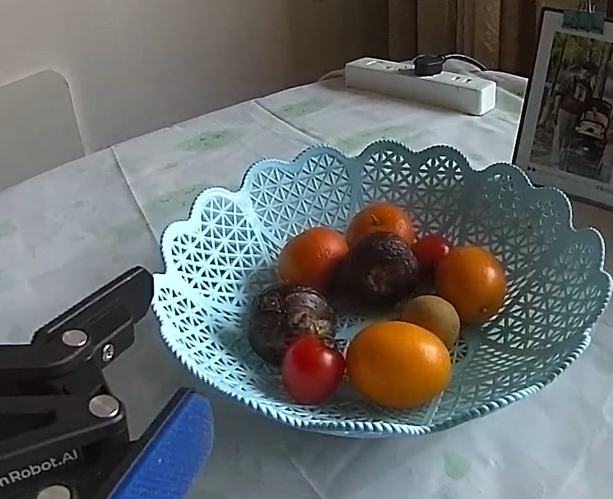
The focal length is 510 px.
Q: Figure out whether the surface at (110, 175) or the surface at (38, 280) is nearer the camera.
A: surface at (38, 280)
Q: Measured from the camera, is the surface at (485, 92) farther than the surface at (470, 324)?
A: Yes.
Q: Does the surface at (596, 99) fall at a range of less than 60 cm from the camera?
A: Yes.
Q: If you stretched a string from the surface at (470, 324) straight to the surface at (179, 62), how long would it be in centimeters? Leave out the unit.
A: 71.7
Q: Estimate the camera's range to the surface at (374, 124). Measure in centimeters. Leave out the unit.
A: 48.1
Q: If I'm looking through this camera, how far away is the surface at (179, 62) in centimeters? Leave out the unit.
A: 79.6
